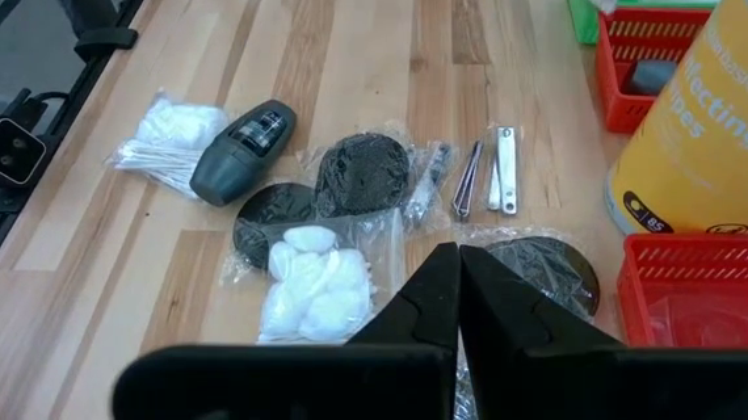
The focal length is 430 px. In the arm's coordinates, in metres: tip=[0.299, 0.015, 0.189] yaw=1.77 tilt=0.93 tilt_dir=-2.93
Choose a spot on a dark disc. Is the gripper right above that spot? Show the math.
Dark disc: at (362, 171)
Spot straight below the gripper: (439, 382)
Gap right in the picture ~ -0.060 m
Gap up in the picture ~ 0.155 m
Picture right, in the arm's axes = (cos(yaw), sin(yaw)) = (cos(1.77), sin(1.77)) = (-0.198, 0.980)
Picture up, in the arm's axes = (-sin(yaw), cos(yaw)) = (-0.980, -0.198)
Move = gap right * picture right + gap up * picture up = -0.060 * (-0.198, 0.980) + 0.155 * (-0.980, -0.198) = (-0.140, -0.089) m
New position = tip + move = (0.299, 0.015) + (-0.140, -0.089) = (0.159, -0.074) m
Distance to move = sqrt((-0.140)**2 + (-0.089)**2) = 0.166 m
Lined up (within 0.02 m)? 0.166 >= 0.02, so no
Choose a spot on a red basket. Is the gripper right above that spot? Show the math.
Red basket: at (646, 33)
Spot straight below the gripper: (439, 382)
Gap right in the picture ~ 0.200 m
Gap up in the picture ~ 0.294 m
Picture right, in the arm's axes = (cos(yaw), sin(yaw)) = (cos(1.77), sin(1.77)) = (-0.198, 0.980)
Picture up, in the arm's axes = (-sin(yaw), cos(yaw)) = (-0.980, -0.198)
Move = gap right * picture right + gap up * picture up = 0.200 * (-0.198, 0.980) + 0.294 * (-0.980, -0.198) = (-0.328, 0.138) m
New position = tip + move = (0.299, 0.015) + (-0.328, 0.138) = (-0.029, 0.153) m
Distance to move = sqrt((-0.328)**2 + 0.138**2) = 0.356 m
Lined up (within 0.02 m)? 0.356 >= 0.02, so no
